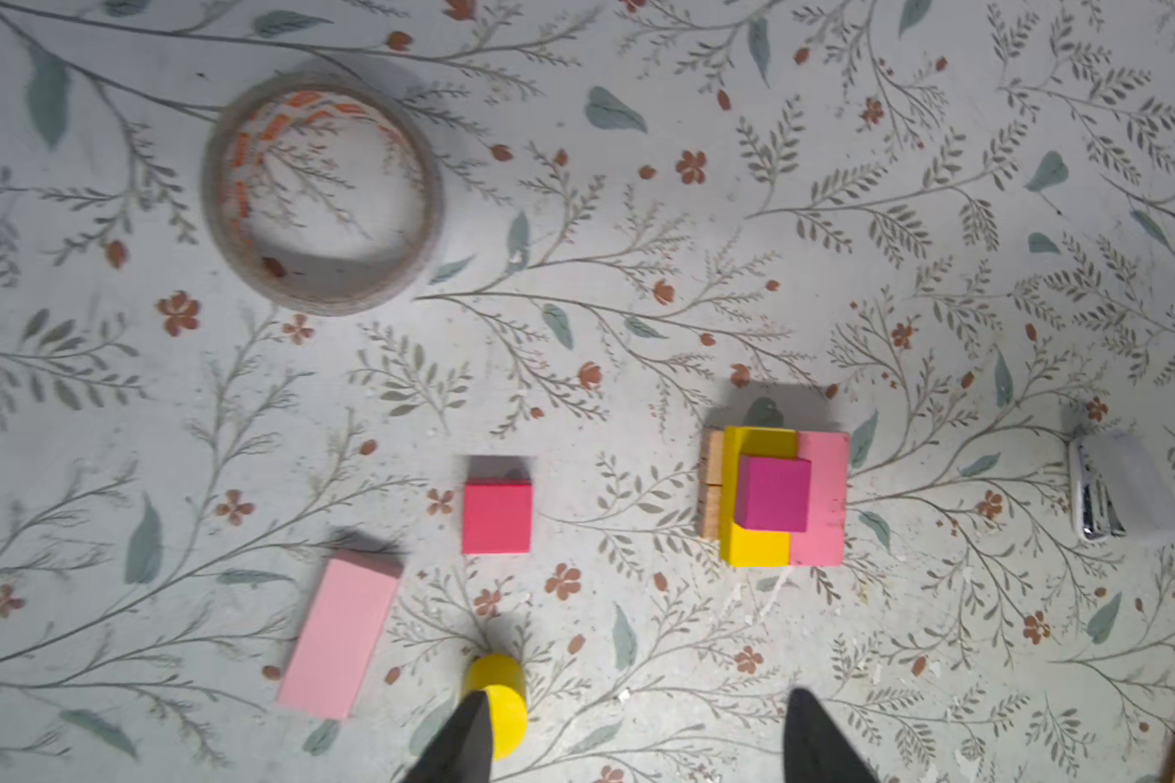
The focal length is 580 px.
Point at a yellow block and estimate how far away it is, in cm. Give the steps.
Pixel: (501, 675)
Opposite edges: (478, 660), (522, 738)
Size in the image = sqrt((522 - 478)^2 + (738 - 660)^2) = 90 px
Actual size: about 3.7 cm
Depth = focal length * actual size / size in the image = 580 * 3.7 / 90 = 23.8 cm
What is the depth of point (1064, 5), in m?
0.336
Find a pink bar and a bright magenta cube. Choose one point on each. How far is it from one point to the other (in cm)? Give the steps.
Pink bar: at (348, 614), depth: about 24.2 cm
Bright magenta cube: at (774, 483), depth: about 25.3 cm
Offset across the image: about 18.9 cm
Depth offset = 25.3 - 24.2 = 1.1 cm
Total distance = sqrt(offset across the image^2 + depth offset^2) = sqrt(18.9^2 + 1.1^2) = 18.9 cm
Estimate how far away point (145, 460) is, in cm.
23.8
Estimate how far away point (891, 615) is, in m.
0.316
